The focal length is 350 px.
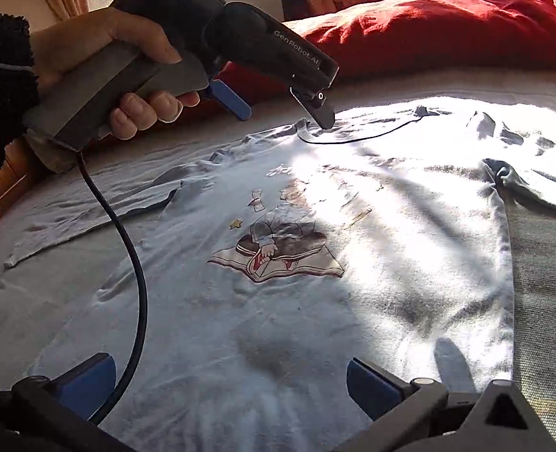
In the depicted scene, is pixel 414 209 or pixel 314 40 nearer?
pixel 414 209

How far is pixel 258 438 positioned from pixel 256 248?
0.169m

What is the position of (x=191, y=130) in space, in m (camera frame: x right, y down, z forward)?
(-0.197, -0.227, 0.807)

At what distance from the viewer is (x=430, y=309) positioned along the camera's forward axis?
198 millimetres

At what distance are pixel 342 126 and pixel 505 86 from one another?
0.305 m

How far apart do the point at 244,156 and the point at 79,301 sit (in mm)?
299

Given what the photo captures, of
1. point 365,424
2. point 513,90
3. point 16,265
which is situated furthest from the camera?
point 16,265

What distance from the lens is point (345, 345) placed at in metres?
0.199

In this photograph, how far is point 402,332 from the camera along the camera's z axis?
0.193m

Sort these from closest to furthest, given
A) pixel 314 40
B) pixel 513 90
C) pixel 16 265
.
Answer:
pixel 513 90 < pixel 16 265 < pixel 314 40

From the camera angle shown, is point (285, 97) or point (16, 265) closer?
point (16, 265)

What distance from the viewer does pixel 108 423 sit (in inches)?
7.78

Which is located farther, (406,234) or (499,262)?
(406,234)

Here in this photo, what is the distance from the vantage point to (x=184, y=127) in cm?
86.7

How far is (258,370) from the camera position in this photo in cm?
20.4

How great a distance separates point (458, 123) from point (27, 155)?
1461mm

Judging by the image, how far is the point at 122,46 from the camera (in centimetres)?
18.1

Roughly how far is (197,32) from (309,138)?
1.010ft

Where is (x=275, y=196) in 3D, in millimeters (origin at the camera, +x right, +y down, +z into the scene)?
(-2, -31, 371)

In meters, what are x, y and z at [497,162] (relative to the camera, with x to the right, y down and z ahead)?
(0.194, -0.061, 0.271)

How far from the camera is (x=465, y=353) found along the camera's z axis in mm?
167

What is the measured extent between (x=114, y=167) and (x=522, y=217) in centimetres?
82.2

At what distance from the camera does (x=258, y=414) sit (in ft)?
0.584
